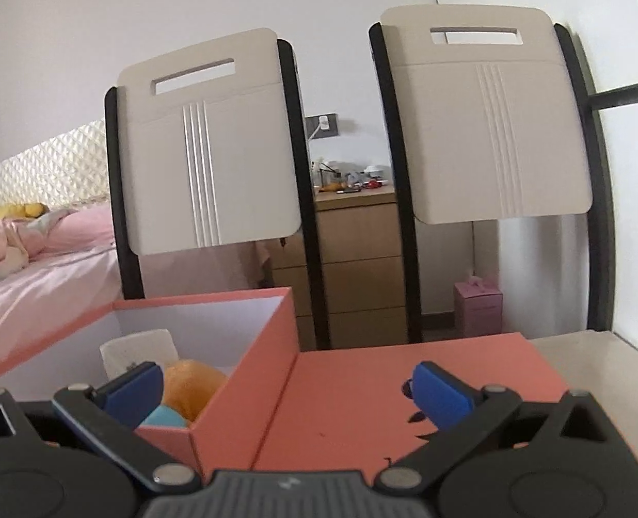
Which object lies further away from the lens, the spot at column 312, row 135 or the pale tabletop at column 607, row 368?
The spot at column 312, row 135.
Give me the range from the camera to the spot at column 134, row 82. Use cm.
55.5 cm.
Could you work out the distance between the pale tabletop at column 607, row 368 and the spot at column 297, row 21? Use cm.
145.3 cm.
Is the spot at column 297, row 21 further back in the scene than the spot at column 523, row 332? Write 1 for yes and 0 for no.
1
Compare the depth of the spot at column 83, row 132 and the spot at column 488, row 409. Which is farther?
The spot at column 83, row 132.
